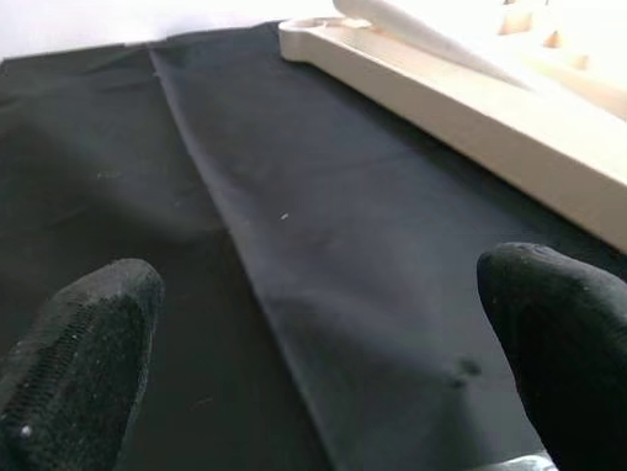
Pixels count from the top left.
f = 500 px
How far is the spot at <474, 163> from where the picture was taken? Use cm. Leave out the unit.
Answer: 32.8
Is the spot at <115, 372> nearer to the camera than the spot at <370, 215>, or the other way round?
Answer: spot at <115, 372>
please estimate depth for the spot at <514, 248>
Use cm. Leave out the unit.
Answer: 9.5
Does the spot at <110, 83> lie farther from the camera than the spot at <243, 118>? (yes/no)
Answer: yes
